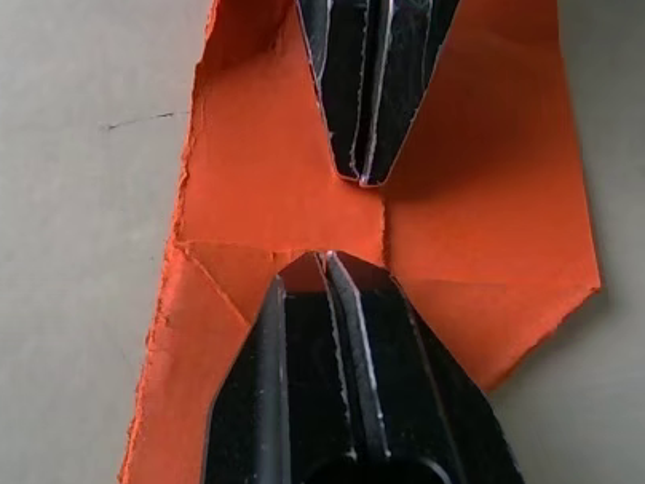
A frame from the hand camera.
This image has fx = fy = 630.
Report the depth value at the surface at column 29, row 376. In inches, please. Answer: 3.8 inches
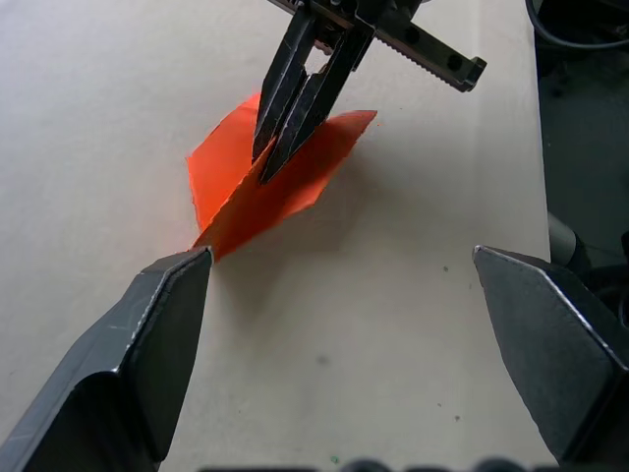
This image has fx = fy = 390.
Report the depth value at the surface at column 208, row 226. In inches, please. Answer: 5.9 inches
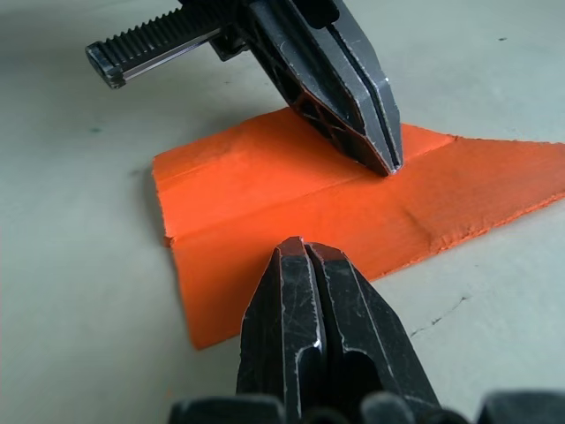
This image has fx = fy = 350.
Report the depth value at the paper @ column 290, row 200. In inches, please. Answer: 4.6 inches
